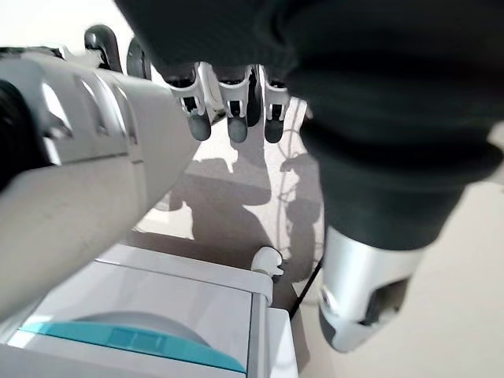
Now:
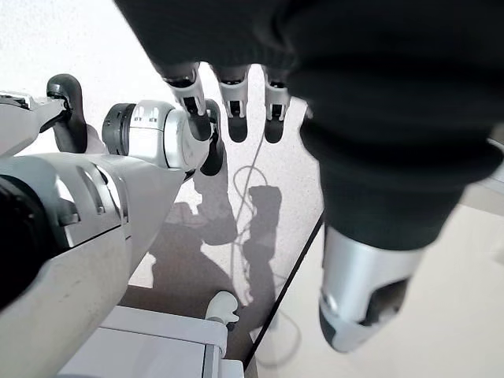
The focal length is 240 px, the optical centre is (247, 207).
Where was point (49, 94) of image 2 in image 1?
[87, 47]
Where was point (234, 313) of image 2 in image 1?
[278, 267]
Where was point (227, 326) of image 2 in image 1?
[273, 278]
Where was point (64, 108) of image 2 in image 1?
[101, 60]
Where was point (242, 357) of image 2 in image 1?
[287, 307]
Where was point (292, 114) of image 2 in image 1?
hidden
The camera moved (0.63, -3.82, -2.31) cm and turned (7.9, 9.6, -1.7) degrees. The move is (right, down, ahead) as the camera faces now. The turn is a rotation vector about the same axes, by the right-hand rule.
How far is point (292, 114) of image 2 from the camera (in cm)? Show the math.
In image 1: hidden, so can't triangulate
Depth by eye ≈ 66.5 cm
